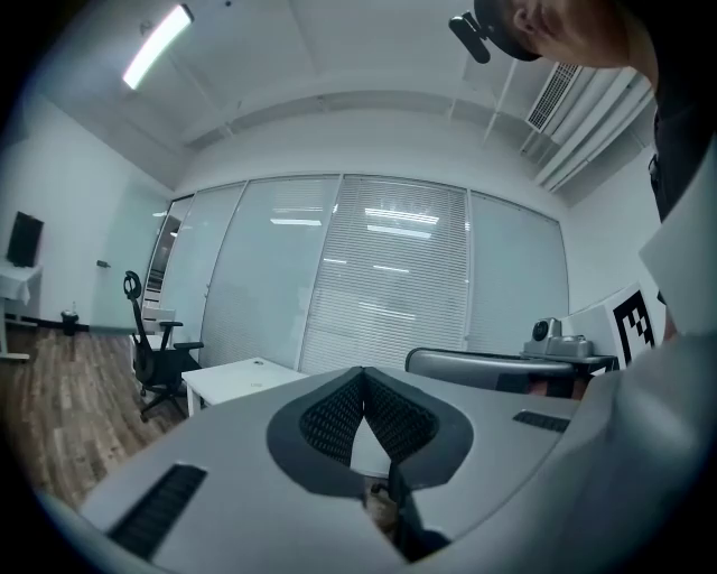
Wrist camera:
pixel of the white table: 242,379
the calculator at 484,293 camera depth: no calculator visible
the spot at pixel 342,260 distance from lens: 120 centimetres
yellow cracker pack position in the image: not in this picture
